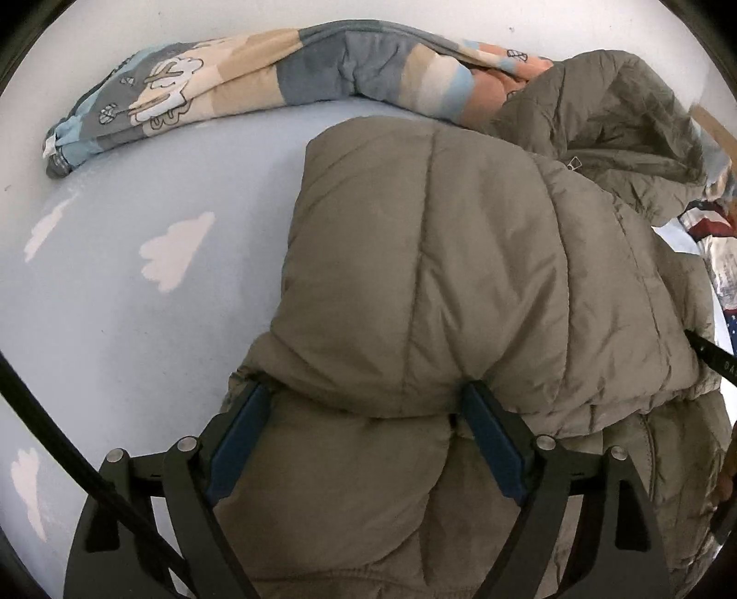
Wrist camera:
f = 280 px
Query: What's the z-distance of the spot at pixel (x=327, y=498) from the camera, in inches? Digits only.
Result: 3.5
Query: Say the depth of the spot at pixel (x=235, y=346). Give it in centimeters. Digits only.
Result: 16.1
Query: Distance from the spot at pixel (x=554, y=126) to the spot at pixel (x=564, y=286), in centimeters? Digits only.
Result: 21.2
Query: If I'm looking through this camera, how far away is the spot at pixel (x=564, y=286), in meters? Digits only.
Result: 0.100
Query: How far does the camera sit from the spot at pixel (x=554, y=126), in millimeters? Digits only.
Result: 187
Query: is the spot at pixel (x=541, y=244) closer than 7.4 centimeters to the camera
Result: no
